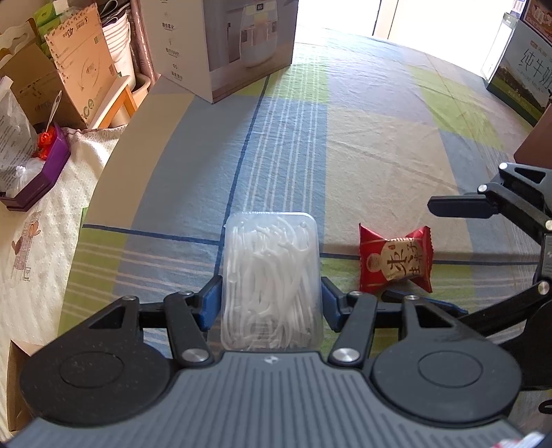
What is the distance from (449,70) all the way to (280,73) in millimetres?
381

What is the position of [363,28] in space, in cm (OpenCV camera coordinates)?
(55.9, -115.3, 115.7)

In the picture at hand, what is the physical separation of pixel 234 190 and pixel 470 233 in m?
0.223

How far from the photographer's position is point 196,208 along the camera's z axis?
0.637 ft

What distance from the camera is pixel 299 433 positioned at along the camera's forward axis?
0.036m

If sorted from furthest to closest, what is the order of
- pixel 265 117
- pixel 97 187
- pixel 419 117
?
1. pixel 419 117
2. pixel 265 117
3. pixel 97 187

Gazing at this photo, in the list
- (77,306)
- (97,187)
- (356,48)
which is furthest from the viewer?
(356,48)

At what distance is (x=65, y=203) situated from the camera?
20.03 inches

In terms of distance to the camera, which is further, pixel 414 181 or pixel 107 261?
pixel 414 181

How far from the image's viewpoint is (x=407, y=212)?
20.0 cm

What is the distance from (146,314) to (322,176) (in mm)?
172

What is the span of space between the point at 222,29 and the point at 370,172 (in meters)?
0.191

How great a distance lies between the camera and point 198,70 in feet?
0.734

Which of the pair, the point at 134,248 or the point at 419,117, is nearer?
the point at 134,248

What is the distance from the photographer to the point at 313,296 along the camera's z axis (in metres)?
0.133

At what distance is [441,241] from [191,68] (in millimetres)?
296

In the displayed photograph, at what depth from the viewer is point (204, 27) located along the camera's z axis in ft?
0.562

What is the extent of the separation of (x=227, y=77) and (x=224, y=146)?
3.34 inches

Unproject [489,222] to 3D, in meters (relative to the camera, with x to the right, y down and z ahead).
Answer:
(0.230, 0.004, 0.198)

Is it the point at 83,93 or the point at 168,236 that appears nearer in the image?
the point at 168,236

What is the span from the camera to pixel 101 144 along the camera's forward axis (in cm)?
60.4

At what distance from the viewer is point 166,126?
0.236 m

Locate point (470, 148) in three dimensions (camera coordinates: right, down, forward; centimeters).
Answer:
(25.9, -9.2, 25.0)
